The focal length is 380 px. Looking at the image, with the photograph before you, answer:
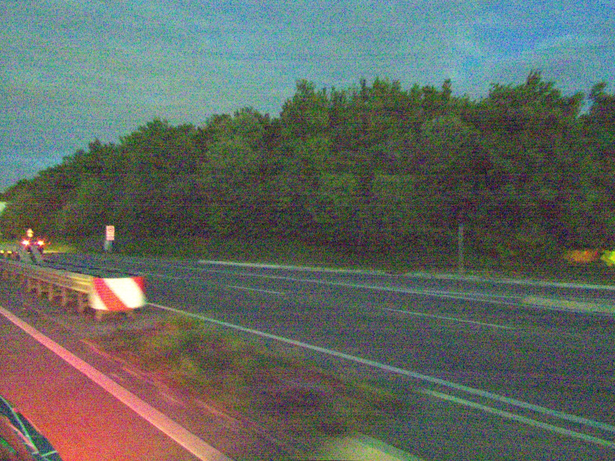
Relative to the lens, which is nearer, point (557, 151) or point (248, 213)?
point (557, 151)

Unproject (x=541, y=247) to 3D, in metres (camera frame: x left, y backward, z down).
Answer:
(-12.93, -20.75, 0.91)

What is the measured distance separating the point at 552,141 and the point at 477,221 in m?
5.86

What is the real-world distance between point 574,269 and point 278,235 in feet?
63.2

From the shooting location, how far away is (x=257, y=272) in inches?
773

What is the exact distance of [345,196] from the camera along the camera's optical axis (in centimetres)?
2688

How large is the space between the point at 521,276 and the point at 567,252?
3120 mm

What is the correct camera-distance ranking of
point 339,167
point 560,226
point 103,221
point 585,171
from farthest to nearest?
point 103,221 > point 339,167 > point 560,226 > point 585,171

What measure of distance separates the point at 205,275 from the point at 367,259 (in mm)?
11235

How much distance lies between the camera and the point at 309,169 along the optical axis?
29500 millimetres

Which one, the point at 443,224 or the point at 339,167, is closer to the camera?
the point at 443,224

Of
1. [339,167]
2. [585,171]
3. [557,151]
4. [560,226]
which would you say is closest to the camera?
[585,171]

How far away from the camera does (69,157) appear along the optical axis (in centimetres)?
7907

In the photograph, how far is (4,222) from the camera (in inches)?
3192

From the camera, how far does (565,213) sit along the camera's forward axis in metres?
19.8

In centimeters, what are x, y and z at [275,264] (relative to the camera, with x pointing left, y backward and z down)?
(204, -2446, 207)

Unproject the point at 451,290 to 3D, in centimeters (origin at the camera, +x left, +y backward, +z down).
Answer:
(-476, -1255, 193)

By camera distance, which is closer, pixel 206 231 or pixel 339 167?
pixel 339 167

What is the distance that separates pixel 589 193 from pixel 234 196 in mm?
24396

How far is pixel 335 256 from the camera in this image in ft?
84.6

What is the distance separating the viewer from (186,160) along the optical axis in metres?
40.5

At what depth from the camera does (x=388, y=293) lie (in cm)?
1132

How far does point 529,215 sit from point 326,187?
1273 centimetres
